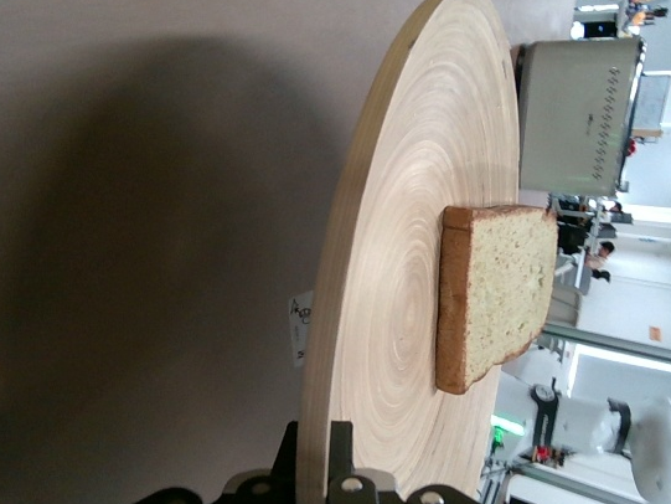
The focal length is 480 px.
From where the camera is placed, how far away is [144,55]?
0.636 ft

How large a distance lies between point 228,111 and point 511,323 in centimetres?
20.0

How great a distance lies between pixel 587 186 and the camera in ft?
2.581

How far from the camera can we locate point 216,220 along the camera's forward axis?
0.242 m

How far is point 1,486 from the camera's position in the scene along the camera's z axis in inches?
6.62

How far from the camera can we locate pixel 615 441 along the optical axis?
916mm

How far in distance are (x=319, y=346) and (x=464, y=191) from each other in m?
0.172

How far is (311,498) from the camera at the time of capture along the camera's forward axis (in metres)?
0.115

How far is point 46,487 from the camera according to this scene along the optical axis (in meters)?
0.182

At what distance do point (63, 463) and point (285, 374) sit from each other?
0.497ft

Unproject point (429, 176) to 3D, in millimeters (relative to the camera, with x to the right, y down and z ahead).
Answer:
(44, -35, 223)

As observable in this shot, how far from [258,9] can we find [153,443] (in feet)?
0.717

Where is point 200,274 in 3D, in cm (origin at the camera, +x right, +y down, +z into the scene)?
(-6.6, 1.1, 23.8)

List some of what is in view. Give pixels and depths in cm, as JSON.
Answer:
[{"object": "bread", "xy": [495, 293], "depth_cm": 26.8}, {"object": "plate", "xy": [396, 287], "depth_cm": 21.3}]

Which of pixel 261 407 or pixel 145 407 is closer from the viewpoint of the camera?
pixel 145 407

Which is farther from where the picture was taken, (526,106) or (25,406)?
(526,106)

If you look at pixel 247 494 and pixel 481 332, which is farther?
pixel 481 332

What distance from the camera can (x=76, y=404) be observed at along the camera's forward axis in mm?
189
